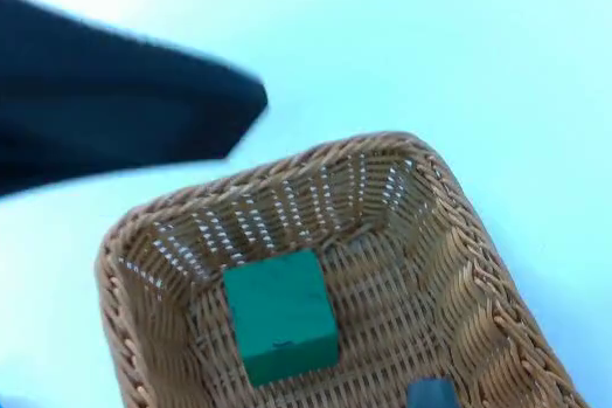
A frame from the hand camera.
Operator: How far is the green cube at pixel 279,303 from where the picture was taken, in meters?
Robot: 0.358 m
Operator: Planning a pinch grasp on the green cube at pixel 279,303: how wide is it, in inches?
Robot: 1.9 in
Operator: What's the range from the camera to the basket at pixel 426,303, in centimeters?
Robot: 41.3 cm
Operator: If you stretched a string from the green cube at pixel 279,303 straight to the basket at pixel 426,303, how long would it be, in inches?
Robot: 3.8 in
